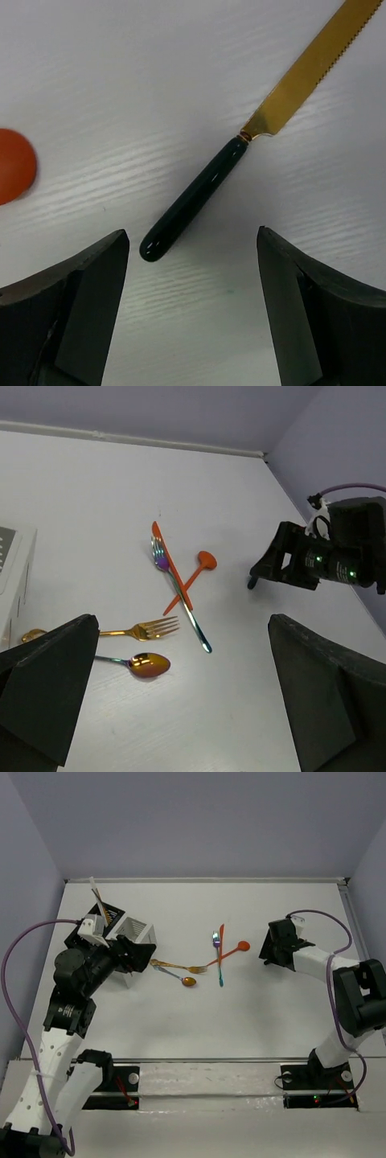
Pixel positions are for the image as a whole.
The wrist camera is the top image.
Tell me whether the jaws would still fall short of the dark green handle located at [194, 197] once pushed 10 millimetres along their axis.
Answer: yes
